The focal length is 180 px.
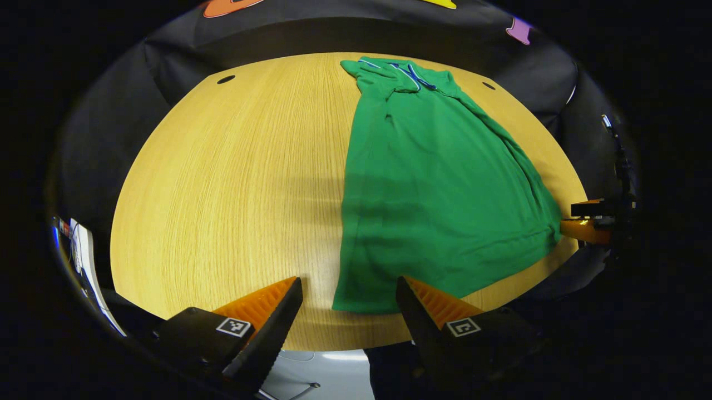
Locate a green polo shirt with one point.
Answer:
[434,183]

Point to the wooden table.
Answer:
(233, 183)

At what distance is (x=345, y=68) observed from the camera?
0.313 meters
